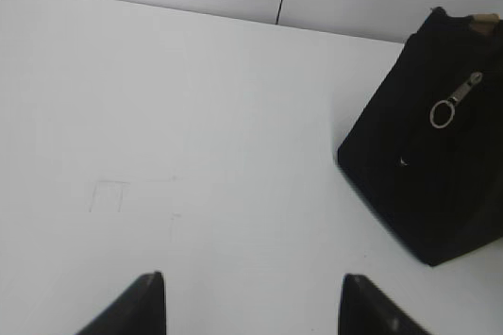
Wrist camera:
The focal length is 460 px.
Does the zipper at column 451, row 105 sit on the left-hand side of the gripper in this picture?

no

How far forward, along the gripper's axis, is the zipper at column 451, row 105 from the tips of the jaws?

approx. 23.2 cm

